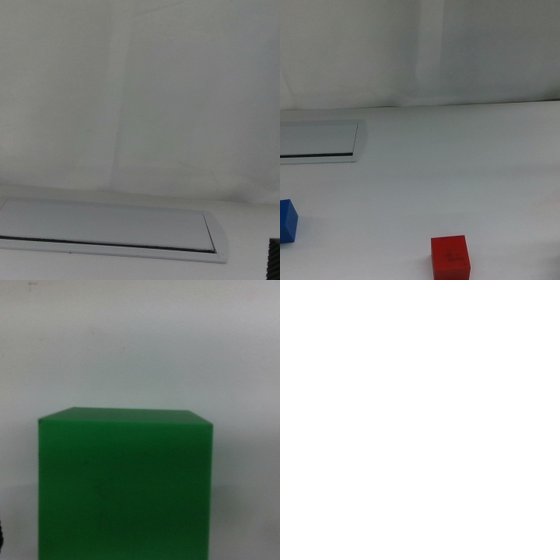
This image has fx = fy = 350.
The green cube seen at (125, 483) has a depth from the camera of 11.0 cm.
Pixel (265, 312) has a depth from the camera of 15.6 cm.
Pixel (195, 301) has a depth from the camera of 15.6 cm.
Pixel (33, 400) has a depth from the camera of 15.9 cm.
